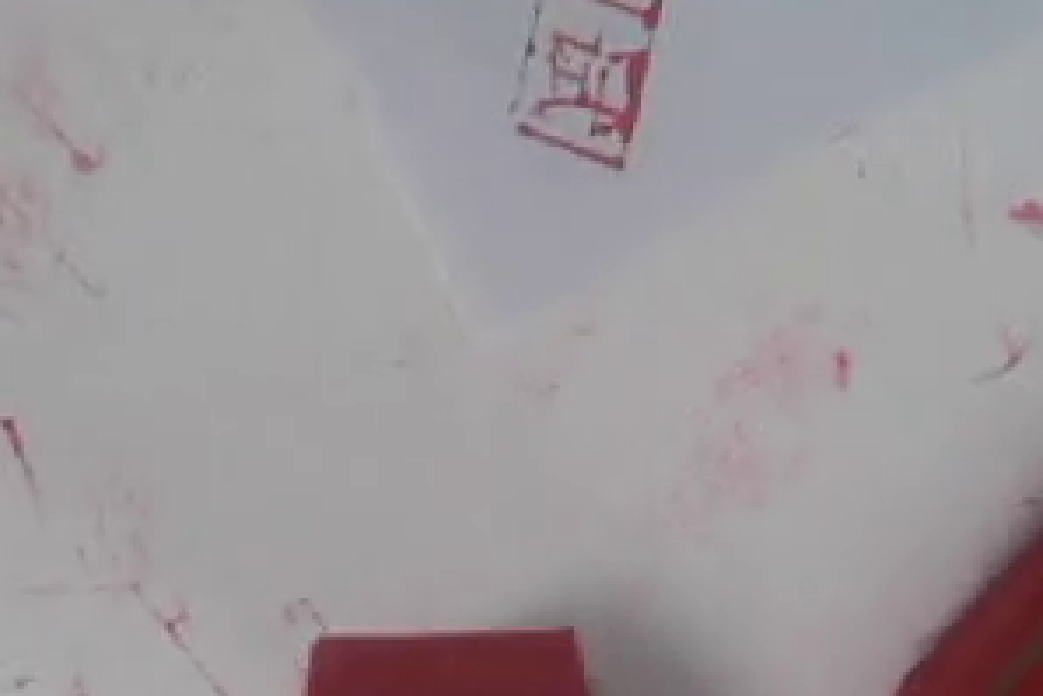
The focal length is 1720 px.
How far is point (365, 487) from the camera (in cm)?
24.8
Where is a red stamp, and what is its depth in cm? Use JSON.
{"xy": [600, 1], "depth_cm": 25.8}
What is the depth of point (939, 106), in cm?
28.0
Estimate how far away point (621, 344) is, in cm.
26.2
